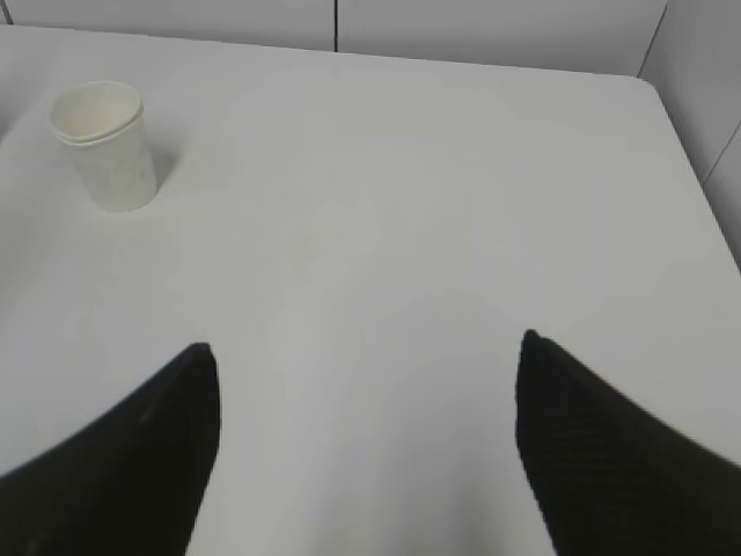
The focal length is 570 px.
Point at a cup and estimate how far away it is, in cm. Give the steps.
Position in the image: (105, 144)
Edges: (91, 82), (114, 211)
Size in the image = √((114 − 91)² + (211 − 82)²) = 131 px
Actual size ≈ 10.5 cm
Distance = focal length × actual size ÷ size in the image = 570 × 10.5 ÷ 131 = 45.7 cm
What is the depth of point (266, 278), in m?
0.450
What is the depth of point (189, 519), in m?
0.102
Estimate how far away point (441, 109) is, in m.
0.621
